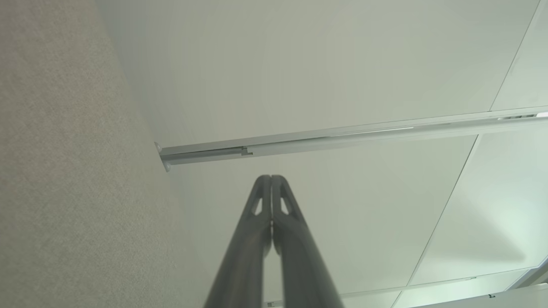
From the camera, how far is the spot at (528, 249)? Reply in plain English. Depth: 1.172m.
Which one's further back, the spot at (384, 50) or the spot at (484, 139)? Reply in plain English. That's the spot at (484, 139).
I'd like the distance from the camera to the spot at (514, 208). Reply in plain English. It's about 0.979m away.
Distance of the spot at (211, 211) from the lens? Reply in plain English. It's about 0.868m away.
